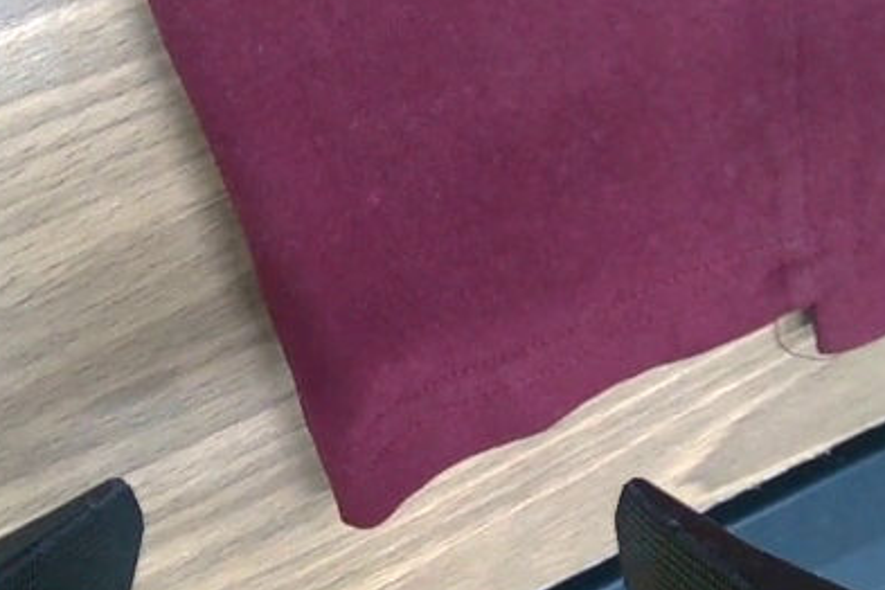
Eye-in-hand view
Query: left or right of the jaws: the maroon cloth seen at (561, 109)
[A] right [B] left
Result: [A]
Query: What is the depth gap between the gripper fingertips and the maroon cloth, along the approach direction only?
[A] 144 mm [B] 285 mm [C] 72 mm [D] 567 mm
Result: [C]
